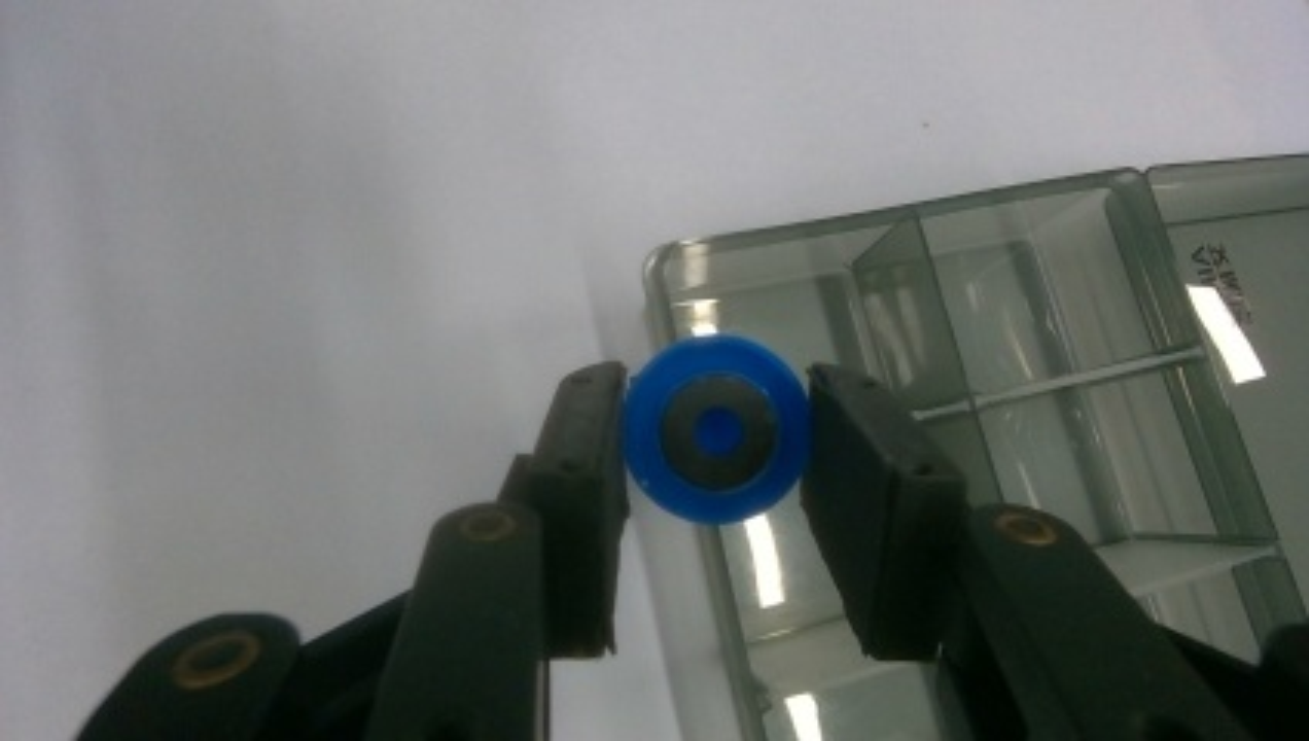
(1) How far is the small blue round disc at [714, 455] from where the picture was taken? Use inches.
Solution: Approximately 3.5 inches.
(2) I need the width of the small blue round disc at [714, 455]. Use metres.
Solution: Best guess: 0.024 metres.
